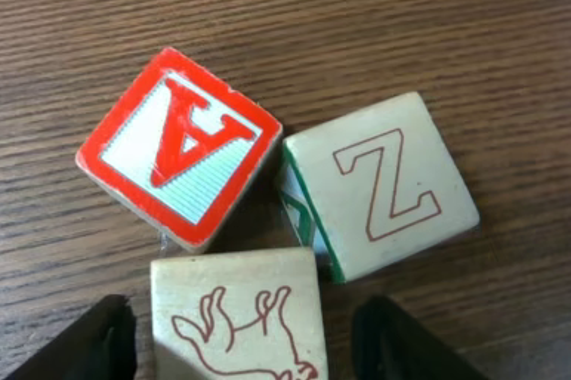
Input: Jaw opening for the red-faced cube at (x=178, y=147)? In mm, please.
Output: 30 millimetres, roughly.
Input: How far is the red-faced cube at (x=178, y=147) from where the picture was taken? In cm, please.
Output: It's about 9.2 centimetres away.
